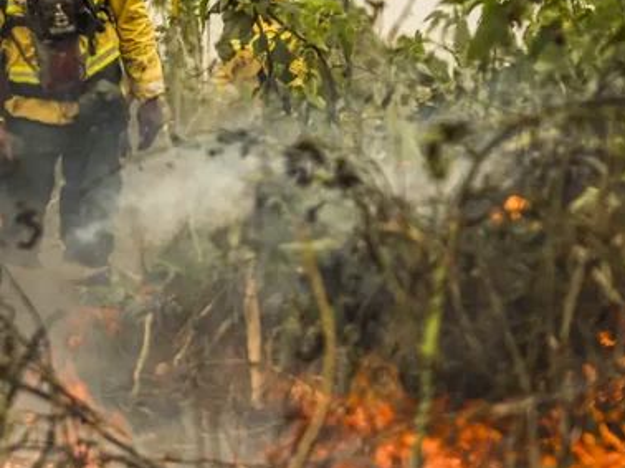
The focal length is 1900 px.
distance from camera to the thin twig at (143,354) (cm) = 498.8
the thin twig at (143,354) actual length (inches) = 8.9
